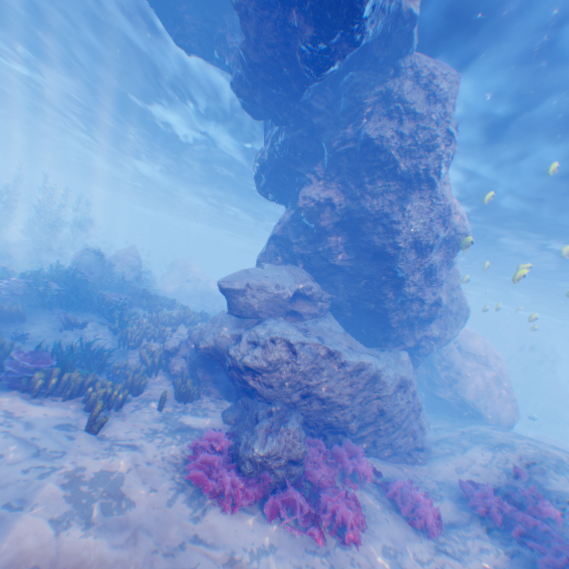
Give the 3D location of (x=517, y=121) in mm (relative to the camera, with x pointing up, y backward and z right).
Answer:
(5764, -11092, 8233)

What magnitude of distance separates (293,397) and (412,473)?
5533 millimetres

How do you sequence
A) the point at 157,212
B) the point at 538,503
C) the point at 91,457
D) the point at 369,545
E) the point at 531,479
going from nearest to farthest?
the point at 91,457 → the point at 369,545 → the point at 538,503 → the point at 531,479 → the point at 157,212

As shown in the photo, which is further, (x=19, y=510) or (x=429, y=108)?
(x=429, y=108)

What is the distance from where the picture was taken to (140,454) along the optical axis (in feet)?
21.6

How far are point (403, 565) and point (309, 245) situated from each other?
9098 mm

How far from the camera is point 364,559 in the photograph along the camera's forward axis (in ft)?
21.0

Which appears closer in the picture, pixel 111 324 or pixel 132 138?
pixel 111 324

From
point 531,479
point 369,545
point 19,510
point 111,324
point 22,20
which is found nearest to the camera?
point 19,510

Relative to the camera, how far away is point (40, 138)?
1278 inches

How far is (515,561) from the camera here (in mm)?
7525

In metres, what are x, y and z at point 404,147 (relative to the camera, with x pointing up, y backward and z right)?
(4.12, -9.34, 3.61)

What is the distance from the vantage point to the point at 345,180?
1065 cm

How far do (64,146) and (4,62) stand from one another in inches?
617

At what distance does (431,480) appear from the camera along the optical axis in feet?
33.4

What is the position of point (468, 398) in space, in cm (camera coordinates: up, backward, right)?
(-608, -1684, 983)

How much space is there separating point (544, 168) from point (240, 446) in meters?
15.6

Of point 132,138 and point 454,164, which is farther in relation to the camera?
point 132,138

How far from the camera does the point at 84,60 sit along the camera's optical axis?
617 inches

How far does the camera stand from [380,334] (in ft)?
39.1

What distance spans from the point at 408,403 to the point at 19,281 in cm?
1605

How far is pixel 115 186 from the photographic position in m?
44.8

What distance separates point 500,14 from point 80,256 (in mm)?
21342
